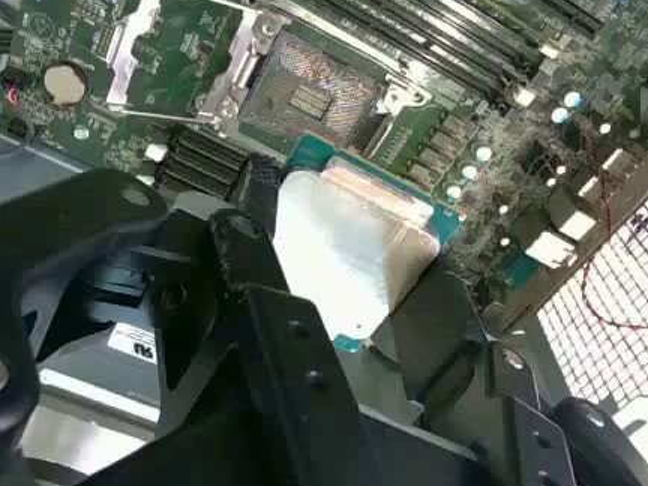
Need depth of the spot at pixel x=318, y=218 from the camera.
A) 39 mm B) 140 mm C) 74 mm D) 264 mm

B

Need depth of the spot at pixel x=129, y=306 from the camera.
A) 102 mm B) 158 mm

A

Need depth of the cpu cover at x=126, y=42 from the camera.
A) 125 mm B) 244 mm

B

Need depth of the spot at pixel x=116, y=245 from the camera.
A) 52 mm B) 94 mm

B

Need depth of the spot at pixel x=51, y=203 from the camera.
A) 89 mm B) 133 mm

A

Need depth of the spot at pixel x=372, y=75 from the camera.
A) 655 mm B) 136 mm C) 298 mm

C

